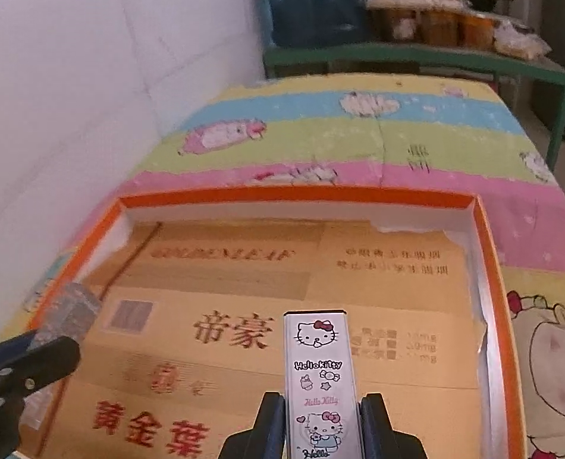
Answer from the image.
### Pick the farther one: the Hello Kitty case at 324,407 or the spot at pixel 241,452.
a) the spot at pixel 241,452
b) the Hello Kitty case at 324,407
b) the Hello Kitty case at 324,407

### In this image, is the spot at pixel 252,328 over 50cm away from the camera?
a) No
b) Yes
a) No

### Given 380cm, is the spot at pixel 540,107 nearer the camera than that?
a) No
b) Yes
b) Yes

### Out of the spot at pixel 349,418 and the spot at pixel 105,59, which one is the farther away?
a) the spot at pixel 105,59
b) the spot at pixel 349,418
a) the spot at pixel 105,59

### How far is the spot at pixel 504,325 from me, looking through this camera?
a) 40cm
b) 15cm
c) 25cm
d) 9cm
b) 15cm

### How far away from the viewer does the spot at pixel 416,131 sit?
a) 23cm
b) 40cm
b) 40cm

